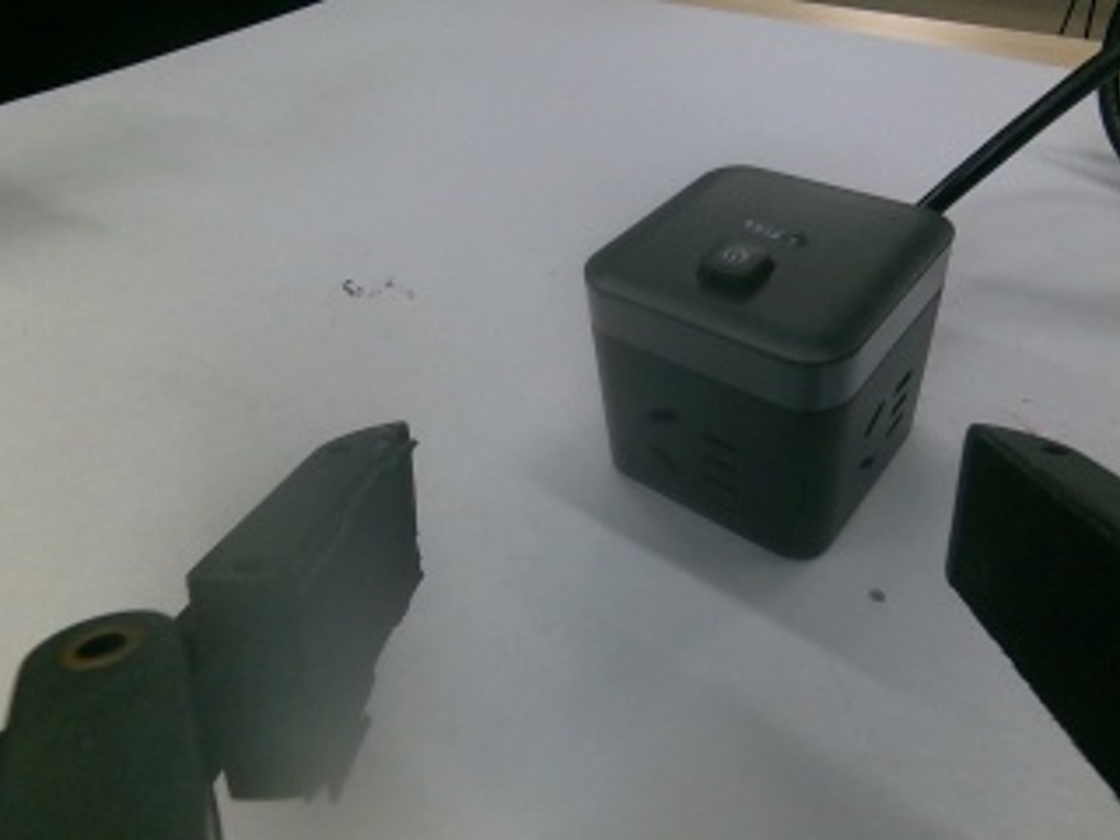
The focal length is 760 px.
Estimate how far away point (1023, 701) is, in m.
0.140
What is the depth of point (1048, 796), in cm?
12.8
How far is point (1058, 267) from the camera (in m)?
0.235
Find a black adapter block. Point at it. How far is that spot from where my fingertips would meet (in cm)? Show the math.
Where the fingertips would meet: pixel (674, 463), depth ≈ 11.2 cm
Black adapter block: pixel (768, 288), depth ≈ 14.2 cm
Forward = object depth - fingertip depth = 14.2 - 11.2 = 3.0 cm
Right of the fingertips ≈ 2.0 cm
Down from the fingertips ≈ -3.1 cm
Distance = sqrt(forward^2 + right^2 + down^2) = sqrt(3.0^2 + 2.0^2 + (-3.1)^2) = 4.8 cm
